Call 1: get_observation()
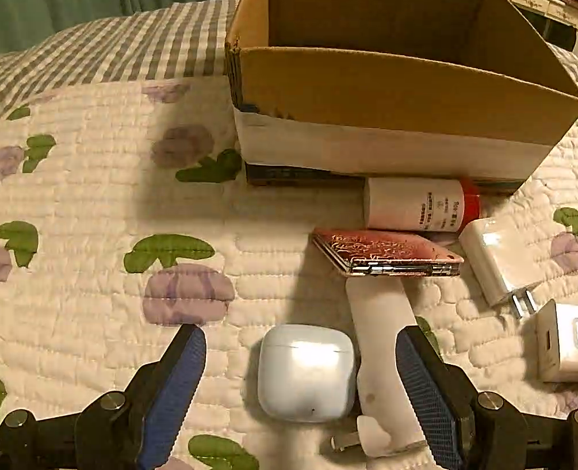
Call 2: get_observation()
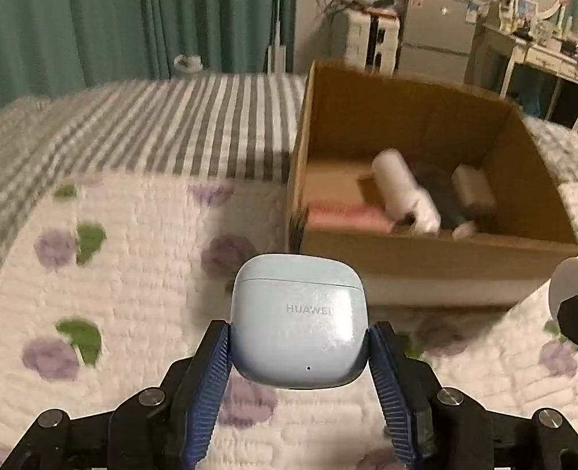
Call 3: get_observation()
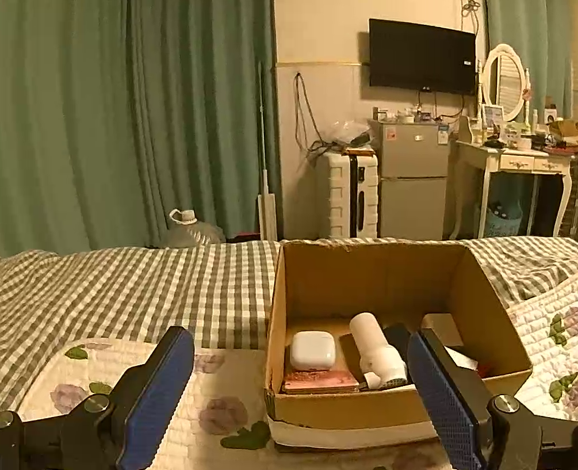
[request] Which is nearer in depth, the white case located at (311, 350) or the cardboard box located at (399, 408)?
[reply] The cardboard box.
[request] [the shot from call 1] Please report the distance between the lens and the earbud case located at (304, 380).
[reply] The earbud case located at (304, 380) sits about 157 millimetres away.
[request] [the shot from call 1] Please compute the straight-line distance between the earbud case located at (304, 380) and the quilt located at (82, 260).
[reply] I get 151 millimetres.
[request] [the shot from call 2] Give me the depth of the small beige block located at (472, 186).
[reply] 341 millimetres from the camera.
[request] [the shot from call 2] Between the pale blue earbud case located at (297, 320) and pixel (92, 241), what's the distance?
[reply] They're about 253 millimetres apart.
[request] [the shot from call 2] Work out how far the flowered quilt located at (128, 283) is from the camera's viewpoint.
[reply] 267 millimetres, roughly.
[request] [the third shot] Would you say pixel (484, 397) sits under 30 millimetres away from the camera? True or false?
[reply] False.
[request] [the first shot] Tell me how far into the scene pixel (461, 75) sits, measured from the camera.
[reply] 150 millimetres.
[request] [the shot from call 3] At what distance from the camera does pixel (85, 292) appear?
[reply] Depth: 455 millimetres.
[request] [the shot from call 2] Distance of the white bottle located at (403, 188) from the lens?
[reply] 314 millimetres, roughly.
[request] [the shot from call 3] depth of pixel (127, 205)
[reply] About 1979 millimetres from the camera.
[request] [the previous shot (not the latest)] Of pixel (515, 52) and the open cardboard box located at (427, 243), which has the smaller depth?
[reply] Pretty sure it's the open cardboard box located at (427, 243).
